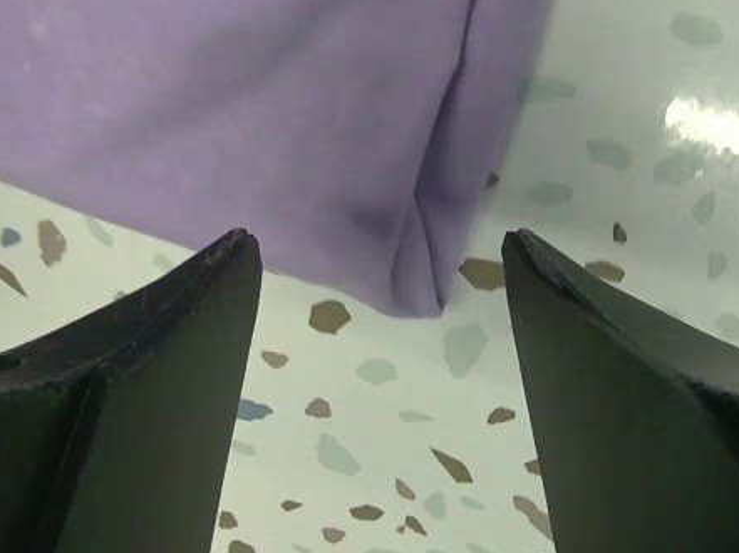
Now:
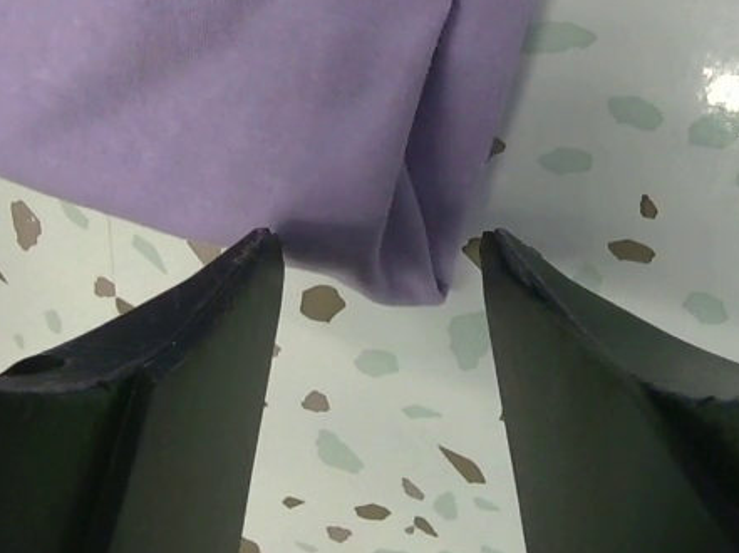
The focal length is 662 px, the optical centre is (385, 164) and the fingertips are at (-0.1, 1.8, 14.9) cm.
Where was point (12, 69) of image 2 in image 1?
[66, 103]
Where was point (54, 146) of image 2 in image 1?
[99, 172]
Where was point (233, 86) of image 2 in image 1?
[268, 123]
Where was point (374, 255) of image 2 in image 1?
[385, 271]
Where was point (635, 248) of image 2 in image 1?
[608, 269]
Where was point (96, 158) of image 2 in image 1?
[137, 182]
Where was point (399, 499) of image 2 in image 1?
[392, 500]
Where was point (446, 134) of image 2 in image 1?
[451, 167]
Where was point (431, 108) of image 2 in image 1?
[439, 144]
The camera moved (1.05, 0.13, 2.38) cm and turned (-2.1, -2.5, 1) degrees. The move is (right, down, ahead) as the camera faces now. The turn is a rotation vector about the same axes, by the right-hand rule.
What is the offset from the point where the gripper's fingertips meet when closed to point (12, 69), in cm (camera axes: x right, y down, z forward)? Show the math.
Match in image 1: (66, 103)
Lens distortion: small
With the camera's turn undone = (66, 103) rotated by (2.1, 2.5, -1) degrees = (99, 85)
Parallax in x = 99 − 12 = 87 px
Pixels from centre = 99 − 385 = -286 px
Depth = (focal length × move right − pixels from centre × move ahead) / parallax = (662 × 1.05 − (-286) × 2.38) / 87 = (695.1 − (-680.68)) / 87 = 1375.78 / 87 = 15.8 cm
Right of the camera = (x − centre x) × depth / focal length = (12 − 385) × 15.8 / 662 = -8.9 cm
Down from the camera = (y − centre y) × depth / focal length = (69 − 164) × 15.8 / 662 = -2.3 cm
Offset = (right, down, depth) − fingertips = (-8.9, -2.3, 15.8) − (-0.1, 1.8, 14.9) = (-8.8, -4.1, 0.9) cm
Between the fingers? no
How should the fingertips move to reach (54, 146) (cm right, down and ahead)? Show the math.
Match in image 1: (99, 172)
Lens distortion: small
With the camera's turn undone = (99, 172) rotated by (2.1, 2.5, -1) degrees = (133, 152)
Parallax in x = 133 − 54 = 79 px
Pixels from centre = 133 − 385 = -252 px
Depth = (focal length × move right − pixels from centre × move ahead) / parallax = (662 × 1.05 − (-252) × 2.38) / 79 = (695.1 − (-599.76)) / 79 = 1294.86 / 79 = 16.4 cm
Right of the camera = (x − centre x) × depth / focal length = (54 − 385) × 16.4 / 662 = -8.2 cm
Down from the camera = (y − centre y) × depth / focal length = (146 − 164) × 16.4 / 662 = -0.4 cm
Offset = (right, down, depth) − fingertips = (-8.2, -0.4, 16.4) − (-0.1, 1.8, 14.9) = (-8.1, -2.2, 1.5) cm
Between the fingers? no
